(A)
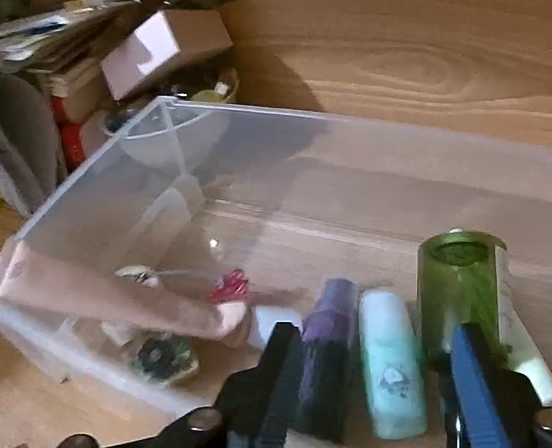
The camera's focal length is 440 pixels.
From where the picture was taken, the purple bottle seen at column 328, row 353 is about 0.18 metres away.
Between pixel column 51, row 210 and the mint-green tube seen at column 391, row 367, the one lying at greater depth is pixel column 51, row 210.
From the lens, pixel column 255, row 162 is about 0.26 metres away.
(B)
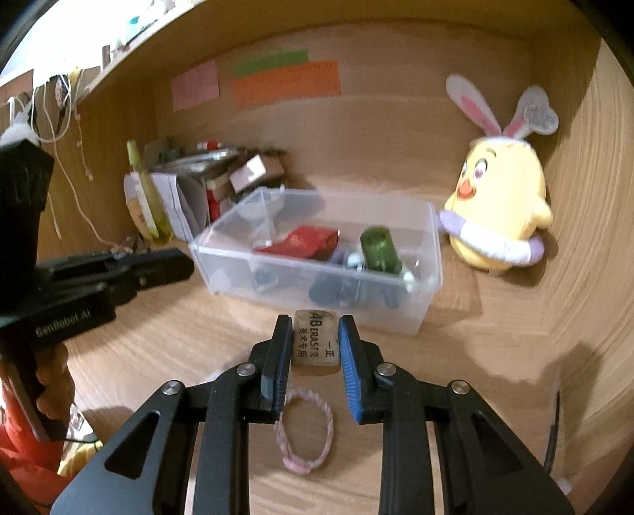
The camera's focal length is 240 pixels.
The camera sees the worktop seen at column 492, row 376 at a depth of 0.17 metres.
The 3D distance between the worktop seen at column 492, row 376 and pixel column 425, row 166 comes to 0.32 metres.
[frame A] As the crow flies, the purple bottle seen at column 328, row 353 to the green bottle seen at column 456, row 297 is 0.06 metres.
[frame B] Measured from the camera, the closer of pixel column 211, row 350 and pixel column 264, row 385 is pixel column 264, row 385.
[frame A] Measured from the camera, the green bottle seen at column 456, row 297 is 0.16 metres away.
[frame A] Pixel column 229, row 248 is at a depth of 0.27 metres.
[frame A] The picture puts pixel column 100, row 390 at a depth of 0.21 metres.
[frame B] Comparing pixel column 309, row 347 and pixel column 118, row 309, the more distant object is pixel column 118, row 309.
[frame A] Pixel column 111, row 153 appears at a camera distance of 0.23 metres.
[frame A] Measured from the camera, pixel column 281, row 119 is 0.23 metres away.
